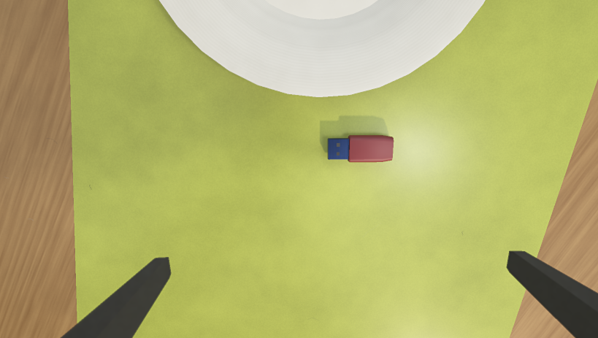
Query: Who is nearer to the camera, the spot at pixel (385,209) or the spot at pixel (469,0)?
Result: spot at pixel (469,0)
Query: What's the z-distance of the plug @ (361,148) from the camera (cm)? Leave out the unit.
Result: 17.7
Query: From the camera's viewpoint, is the spot at pixel (58,166) closer in than the spot at pixel (236,73)? Return a boolean.
Result: False
Query: The spot at pixel (236,73) is how far from the plug @ (361,148) (cm)? Leave out the unit.
Result: 7.9
Query: how far is the spot at pixel (469,0) from the spot at pixel (445,212) in real life
Report lengths in cm. Leave out the unit.
Result: 11.8
Query: How much is the distance from the spot at pixel (107,239) to the spot at pixel (385,209) (cm)? Leave out the unit.
Result: 17.5
Query: Estimate the camera's range to the spot at pixel (107,239). Report lengths in cm. Leave out the unit.
Result: 19.6
Query: The spot at pixel (573,47) is less than 12 cm from camera, true? Return a boolean.
Result: False
